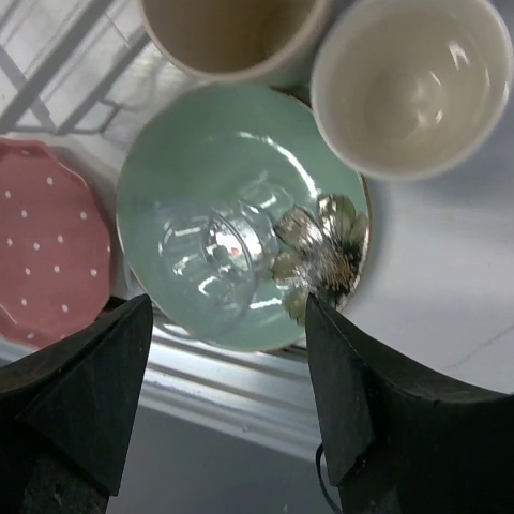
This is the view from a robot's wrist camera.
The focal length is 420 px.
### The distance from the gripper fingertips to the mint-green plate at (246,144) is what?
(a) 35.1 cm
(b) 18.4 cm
(b) 18.4 cm

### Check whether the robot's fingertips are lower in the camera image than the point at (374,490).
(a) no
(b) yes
(a) no

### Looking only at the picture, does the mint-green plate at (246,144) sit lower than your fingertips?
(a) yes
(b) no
(b) no

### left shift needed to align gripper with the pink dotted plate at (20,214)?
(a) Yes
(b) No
(a) Yes

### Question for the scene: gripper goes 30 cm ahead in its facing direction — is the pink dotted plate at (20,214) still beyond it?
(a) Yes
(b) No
(b) No

